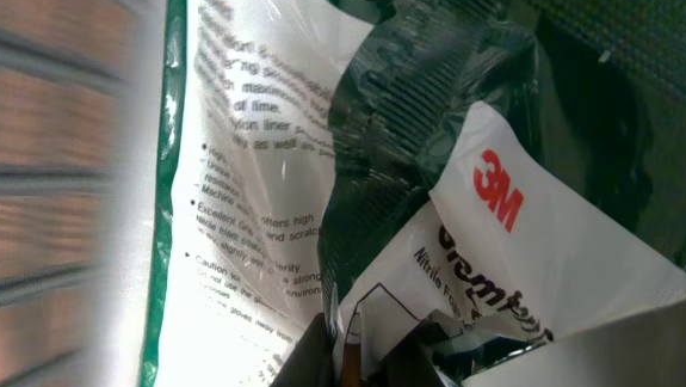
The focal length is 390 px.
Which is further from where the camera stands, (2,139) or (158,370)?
(158,370)

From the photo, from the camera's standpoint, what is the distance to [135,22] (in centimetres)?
14.1

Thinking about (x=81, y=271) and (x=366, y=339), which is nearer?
(x=366, y=339)

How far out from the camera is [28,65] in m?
0.113

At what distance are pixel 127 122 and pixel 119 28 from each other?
33 mm

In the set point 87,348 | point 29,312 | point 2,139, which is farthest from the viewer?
point 87,348

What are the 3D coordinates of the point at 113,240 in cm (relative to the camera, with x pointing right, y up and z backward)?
(-9.1, -1.9, -15.5)

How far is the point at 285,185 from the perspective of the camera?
0.139 m

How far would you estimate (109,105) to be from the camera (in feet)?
0.468

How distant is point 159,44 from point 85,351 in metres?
0.127

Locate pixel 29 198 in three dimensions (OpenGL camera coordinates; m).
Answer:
(-0.099, -0.002, -0.123)

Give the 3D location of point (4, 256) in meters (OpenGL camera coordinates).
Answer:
(-0.104, -0.019, -0.120)

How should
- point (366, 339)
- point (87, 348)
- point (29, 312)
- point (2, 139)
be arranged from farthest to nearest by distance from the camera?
point (87, 348) → point (29, 312) → point (2, 139) → point (366, 339)

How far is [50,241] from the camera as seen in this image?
0.134 m

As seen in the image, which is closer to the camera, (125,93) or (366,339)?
(366,339)

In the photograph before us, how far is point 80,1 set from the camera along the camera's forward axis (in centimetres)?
12.2

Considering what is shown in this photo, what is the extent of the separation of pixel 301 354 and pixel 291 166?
0.078 m

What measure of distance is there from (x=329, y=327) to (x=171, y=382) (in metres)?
0.125

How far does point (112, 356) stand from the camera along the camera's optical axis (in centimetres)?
16.5

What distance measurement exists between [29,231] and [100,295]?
0.044m

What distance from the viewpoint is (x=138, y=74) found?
146mm

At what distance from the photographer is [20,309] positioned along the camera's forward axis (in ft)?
0.425

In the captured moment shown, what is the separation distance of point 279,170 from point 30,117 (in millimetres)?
76
